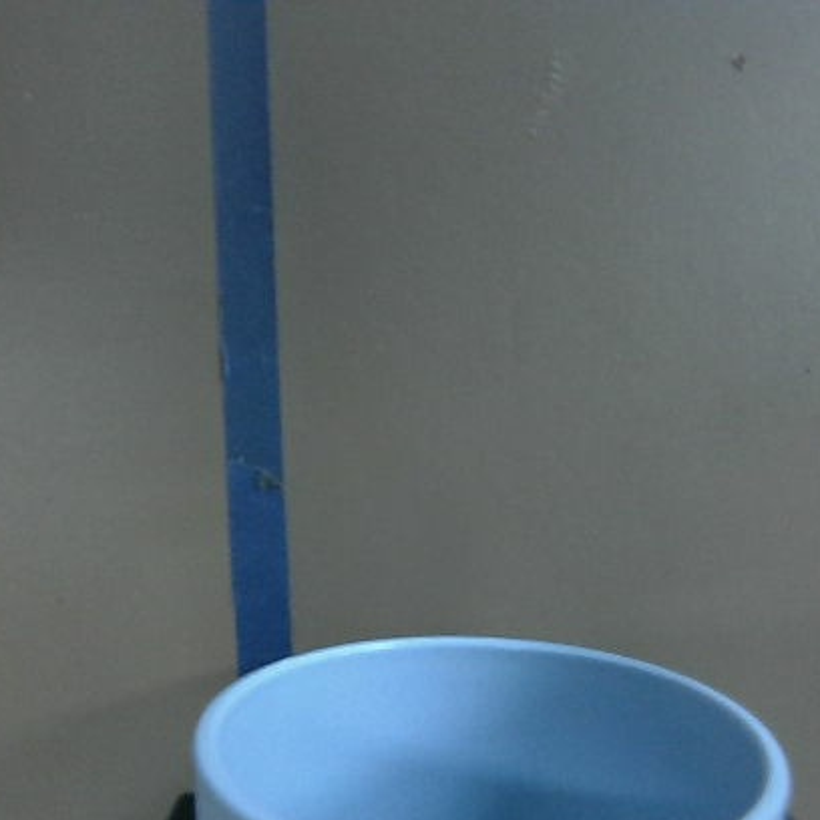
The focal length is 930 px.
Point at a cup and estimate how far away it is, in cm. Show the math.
Location: (425, 798)
Opposite edges: (197, 800), (786, 800)
Apparent size = 786 - 197 = 589 px
Physical size ~ 8.7 cm
Distance from the camera = focal length * physical size / apparent size = 930 * 8.7 / 589 = 13.7 cm
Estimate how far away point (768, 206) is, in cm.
17.8
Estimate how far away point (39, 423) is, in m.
0.16
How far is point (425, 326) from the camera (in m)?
0.17
